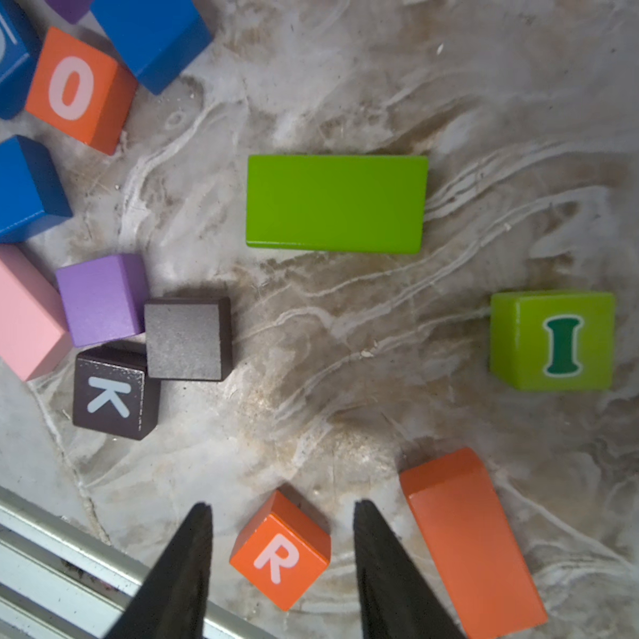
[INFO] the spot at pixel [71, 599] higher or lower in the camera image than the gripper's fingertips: Lower.
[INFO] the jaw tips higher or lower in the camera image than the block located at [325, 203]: Lower.
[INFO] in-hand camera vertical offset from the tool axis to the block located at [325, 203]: 66 mm up.
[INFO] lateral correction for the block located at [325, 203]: Right.
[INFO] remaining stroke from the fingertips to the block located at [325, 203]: 60 mm.
